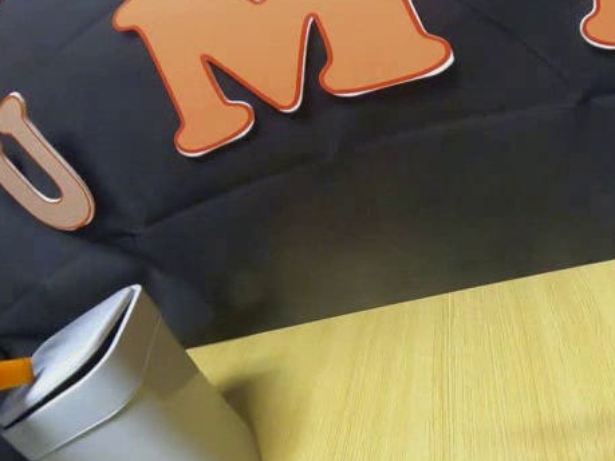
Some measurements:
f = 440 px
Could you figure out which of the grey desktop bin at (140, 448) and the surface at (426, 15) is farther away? the surface at (426, 15)
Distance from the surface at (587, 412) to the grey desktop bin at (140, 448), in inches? 19.1 in
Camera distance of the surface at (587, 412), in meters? 0.355 m
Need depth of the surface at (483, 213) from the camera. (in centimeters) 57.2 cm
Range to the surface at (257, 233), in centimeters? 64.4 cm
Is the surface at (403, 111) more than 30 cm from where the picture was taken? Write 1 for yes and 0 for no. 1
